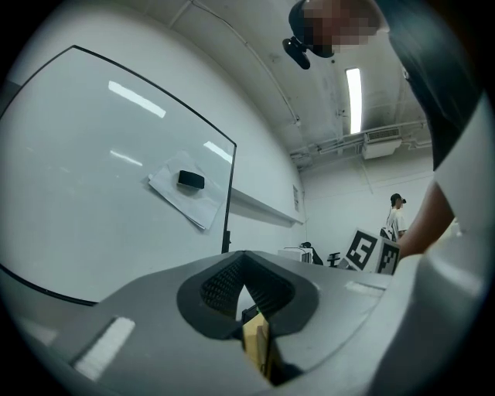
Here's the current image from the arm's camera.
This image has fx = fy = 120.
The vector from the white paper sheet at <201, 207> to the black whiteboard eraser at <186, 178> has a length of 14 cm.
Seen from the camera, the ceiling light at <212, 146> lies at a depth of 60 cm.
